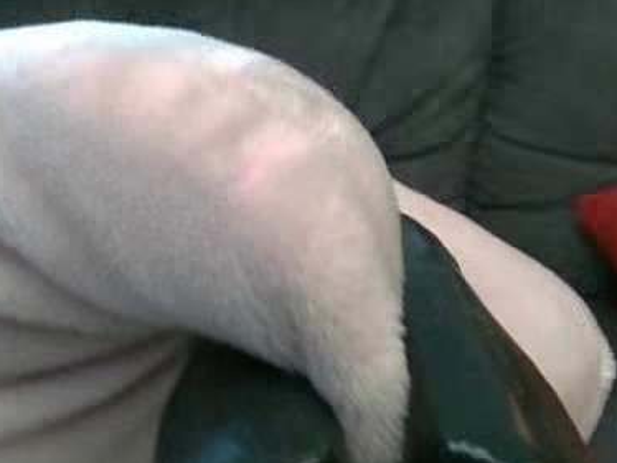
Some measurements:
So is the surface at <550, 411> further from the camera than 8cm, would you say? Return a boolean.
False
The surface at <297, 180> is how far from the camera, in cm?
Approx. 6.1cm.
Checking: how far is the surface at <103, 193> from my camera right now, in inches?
Approx. 2.4in.
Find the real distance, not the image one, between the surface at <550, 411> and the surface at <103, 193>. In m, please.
Approx. 0.045m.
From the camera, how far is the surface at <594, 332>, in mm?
Approx. 118mm.
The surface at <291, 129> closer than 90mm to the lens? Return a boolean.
True
